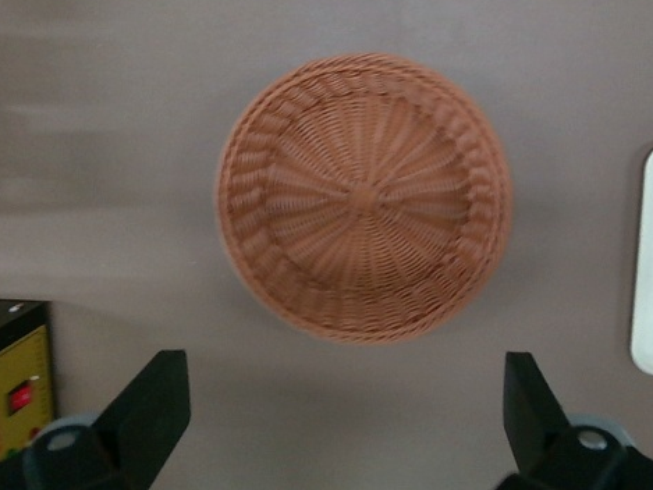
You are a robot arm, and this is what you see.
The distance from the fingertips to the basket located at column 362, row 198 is 417 mm.
